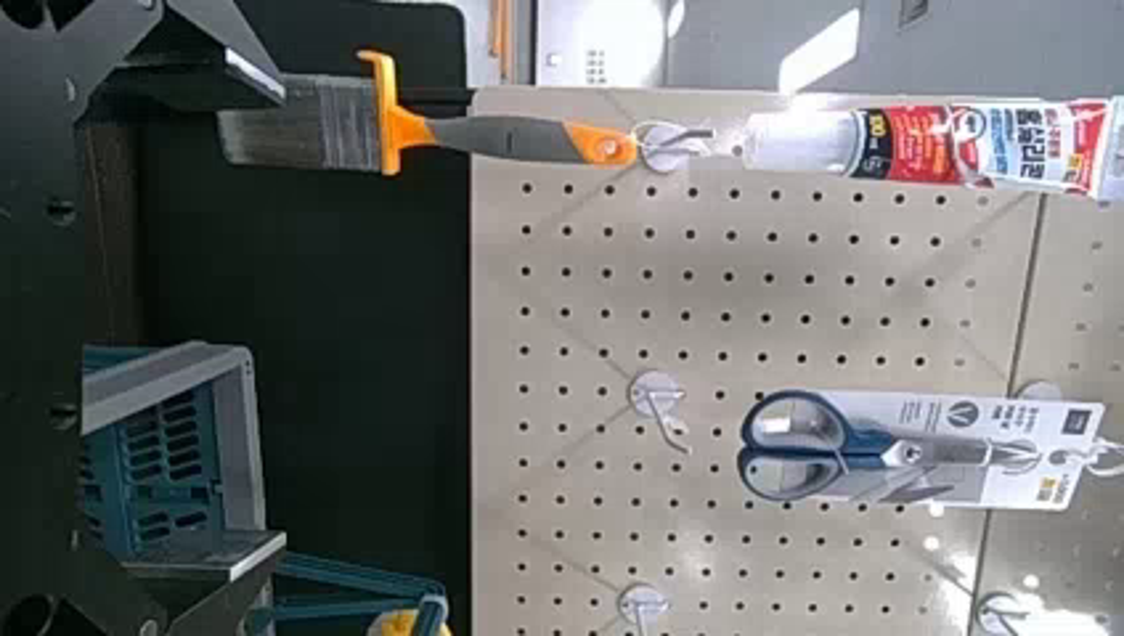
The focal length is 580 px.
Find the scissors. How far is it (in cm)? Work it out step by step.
Pixel: (807, 449)
Opposite edges: (746, 444), (1024, 449)
Span in pixels = √((1024 - 746)² + (449 - 444)²) = 278 px
Real span ≈ 16.5 cm
Distance from the camera = focal length · real span / span in pixels = 580 · 16.5 / 278 = 34.4 cm
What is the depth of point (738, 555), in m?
0.447
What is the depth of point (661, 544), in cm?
44.6
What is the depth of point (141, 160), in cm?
41.8
